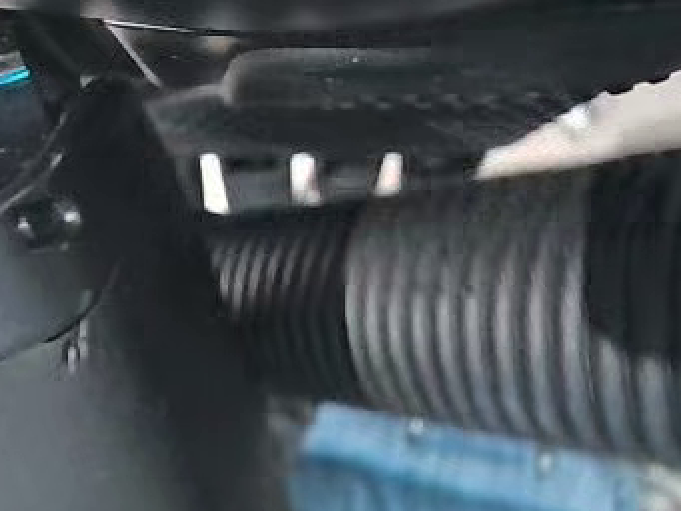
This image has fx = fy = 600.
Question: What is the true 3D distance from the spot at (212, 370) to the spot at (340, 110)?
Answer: 3 centimeters

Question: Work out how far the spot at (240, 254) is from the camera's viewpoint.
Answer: 7 centimeters

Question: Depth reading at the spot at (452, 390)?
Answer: 6 centimeters

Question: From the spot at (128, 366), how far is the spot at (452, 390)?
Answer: 3 centimeters

